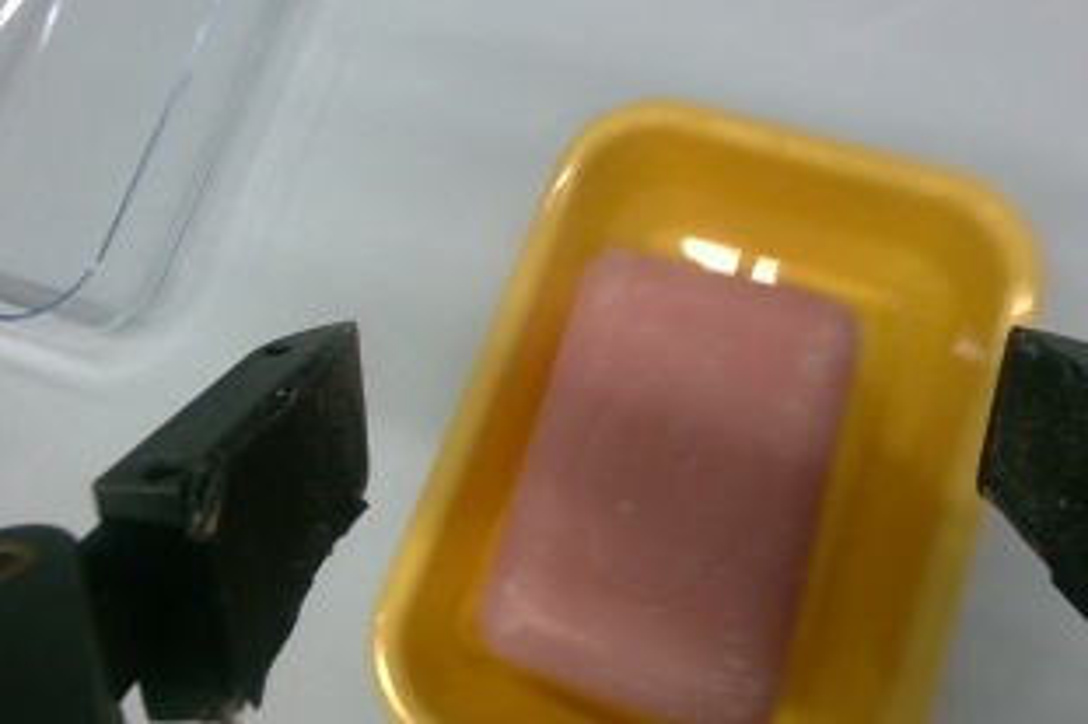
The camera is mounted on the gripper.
Q1. For the pink soap bar at (652,554) and the yellow dish at (708,187), which is farther from the camera?
A: the pink soap bar B: the yellow dish
A1. B: the yellow dish

Q2. Determine the physical width of the pink soap bar at (652,554).
A: 1.0 inches B: 2.0 inches
A2. B: 2.0 inches

Q3. Report the longest visible dimension of the pink soap bar at (652,554).
A: 2.9 inches B: 4.6 inches C: 7.1 inches
A3. A: 2.9 inches

